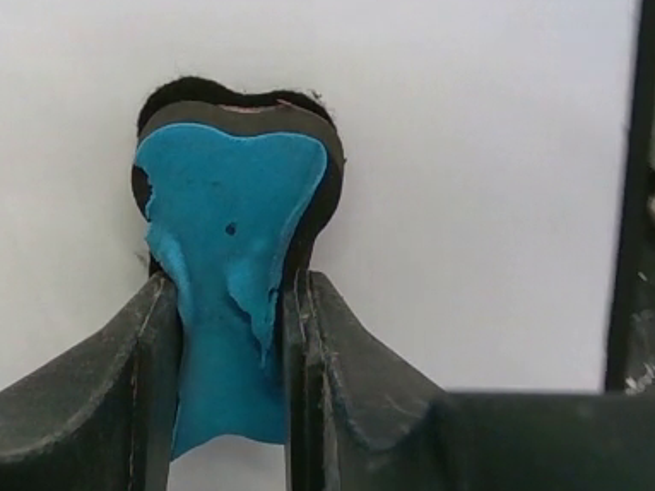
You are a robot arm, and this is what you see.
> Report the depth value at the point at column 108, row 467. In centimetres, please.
~7.6 cm
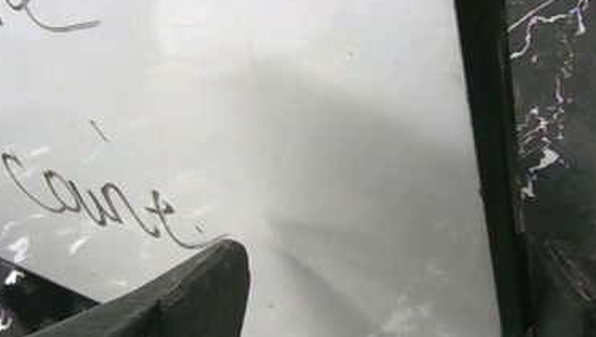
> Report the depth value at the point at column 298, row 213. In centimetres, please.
~16.7 cm
